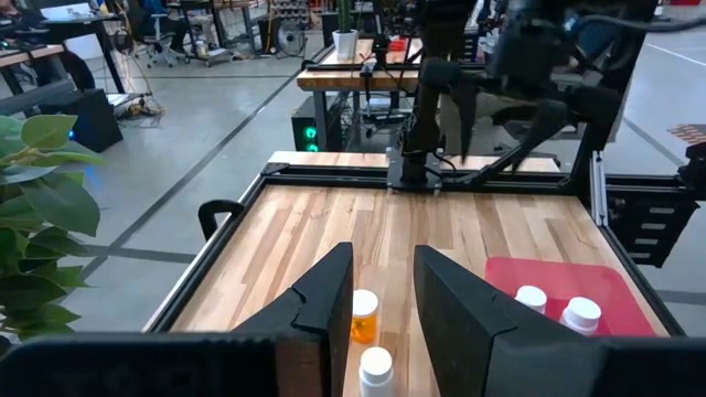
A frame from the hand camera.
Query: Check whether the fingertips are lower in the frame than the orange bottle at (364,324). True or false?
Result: False.
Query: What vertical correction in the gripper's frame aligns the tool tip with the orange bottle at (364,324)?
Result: 10.6 in down.
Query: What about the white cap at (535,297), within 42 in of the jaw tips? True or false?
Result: True.
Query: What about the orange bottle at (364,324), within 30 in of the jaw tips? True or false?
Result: True.
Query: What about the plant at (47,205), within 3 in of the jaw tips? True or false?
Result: False.
